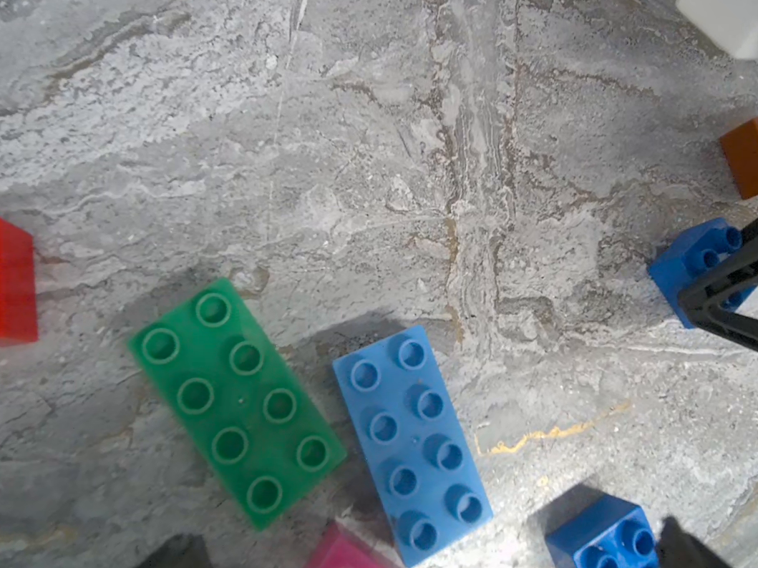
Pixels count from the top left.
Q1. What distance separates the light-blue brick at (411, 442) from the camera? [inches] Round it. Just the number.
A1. 6

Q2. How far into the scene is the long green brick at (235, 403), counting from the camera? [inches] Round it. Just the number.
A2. 5

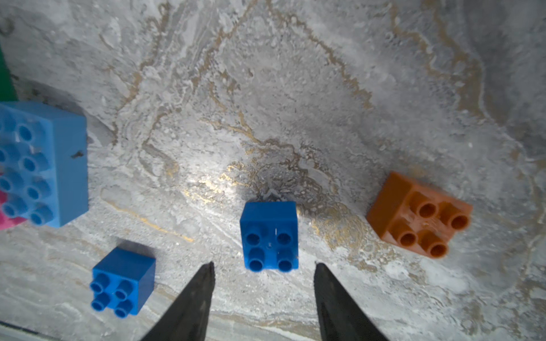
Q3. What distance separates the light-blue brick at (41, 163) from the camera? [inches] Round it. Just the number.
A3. 4

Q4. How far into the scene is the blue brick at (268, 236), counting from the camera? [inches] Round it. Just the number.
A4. 4

